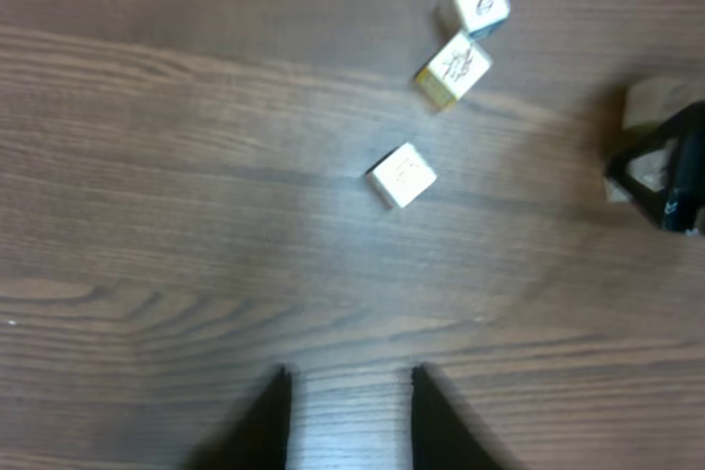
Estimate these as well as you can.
Query: How far left or right should I steer the arm to line up with the block at [402, 175]? Measure in mm.
Result: 36 right
Query: What is the remaining forward travel for the fingers to reach the block at [402, 175]? Measure in mm. Digits only.
Result: 185
